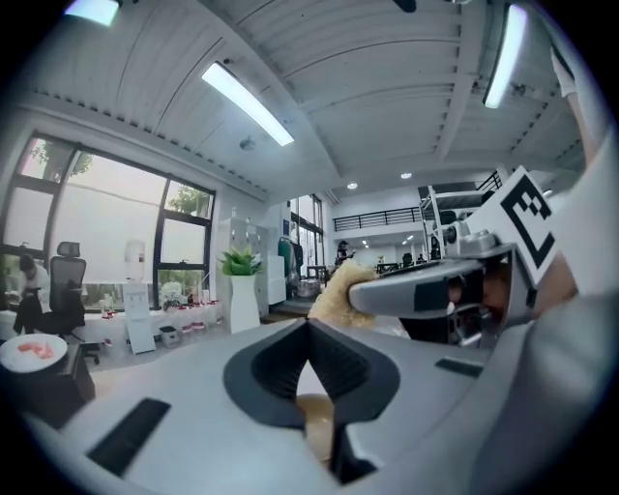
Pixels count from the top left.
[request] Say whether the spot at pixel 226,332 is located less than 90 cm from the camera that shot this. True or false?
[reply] False
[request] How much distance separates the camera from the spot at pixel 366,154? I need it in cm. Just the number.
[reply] 224.4
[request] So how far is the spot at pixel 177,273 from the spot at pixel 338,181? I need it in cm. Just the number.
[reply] 346.5
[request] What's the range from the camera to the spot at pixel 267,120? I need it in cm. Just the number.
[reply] 121.4
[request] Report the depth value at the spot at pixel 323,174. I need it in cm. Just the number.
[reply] 292.1
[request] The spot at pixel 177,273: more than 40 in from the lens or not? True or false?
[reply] True
